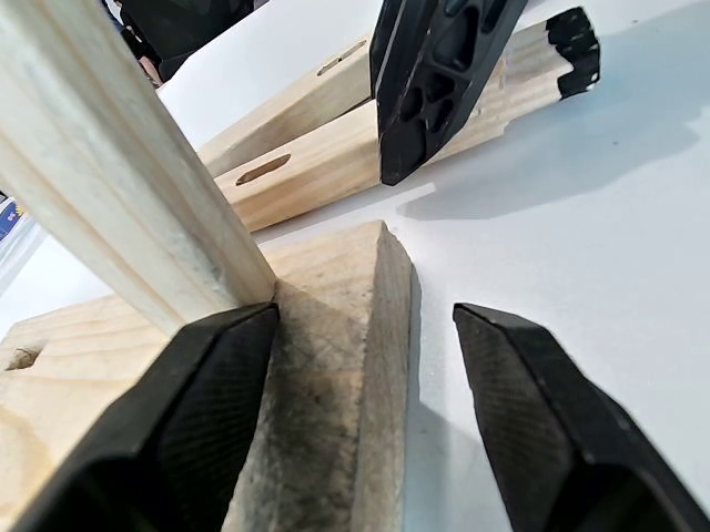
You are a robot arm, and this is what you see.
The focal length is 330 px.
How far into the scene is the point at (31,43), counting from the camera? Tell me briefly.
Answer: The point at (31,43) has a depth from the camera of 5cm.
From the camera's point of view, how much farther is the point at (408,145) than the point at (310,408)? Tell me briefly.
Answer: The depth of the point at (408,145) exceeds that of the point at (310,408) by 5cm.
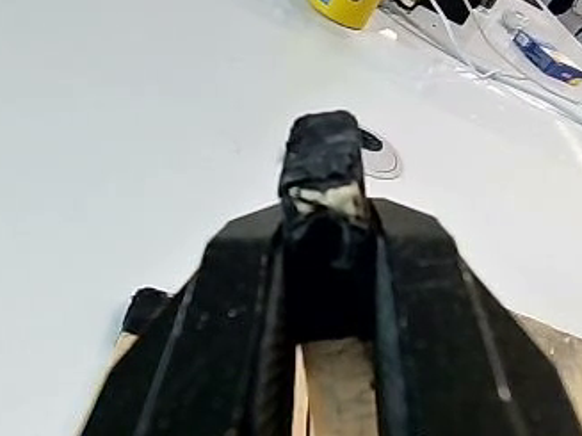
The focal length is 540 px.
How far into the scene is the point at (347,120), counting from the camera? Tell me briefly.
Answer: The point at (347,120) has a depth from the camera of 10cm.
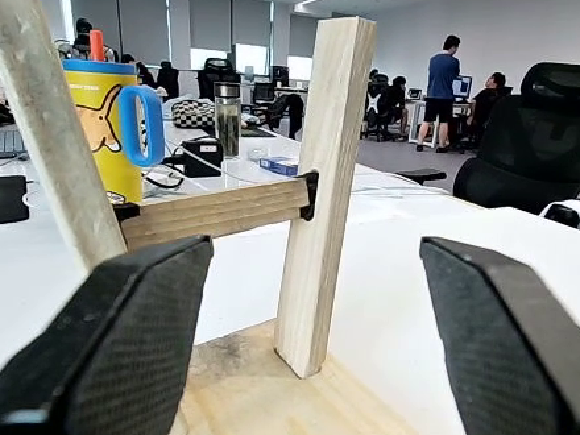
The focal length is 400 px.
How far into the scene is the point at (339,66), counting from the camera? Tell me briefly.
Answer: The point at (339,66) has a depth from the camera of 23cm.
